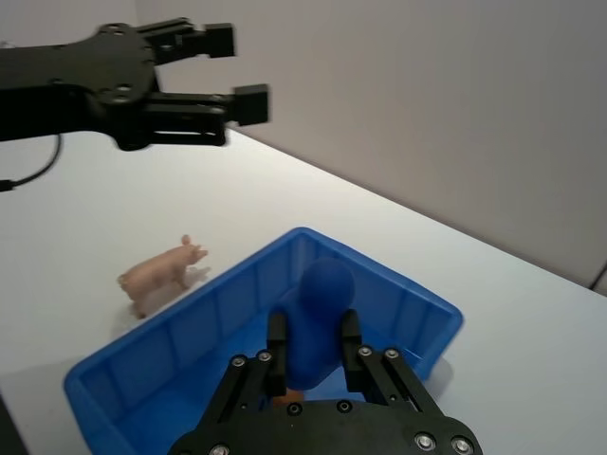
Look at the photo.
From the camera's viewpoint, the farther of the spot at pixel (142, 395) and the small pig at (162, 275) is the small pig at (162, 275).
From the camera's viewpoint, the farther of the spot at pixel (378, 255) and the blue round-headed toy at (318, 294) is the spot at pixel (378, 255).
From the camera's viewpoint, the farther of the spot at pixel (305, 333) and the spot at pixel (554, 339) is the spot at pixel (554, 339).
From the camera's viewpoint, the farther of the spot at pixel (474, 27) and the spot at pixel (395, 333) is the spot at pixel (474, 27).
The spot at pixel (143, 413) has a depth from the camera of 285 millimeters.
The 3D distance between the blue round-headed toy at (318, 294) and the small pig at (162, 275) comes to 247 millimeters.
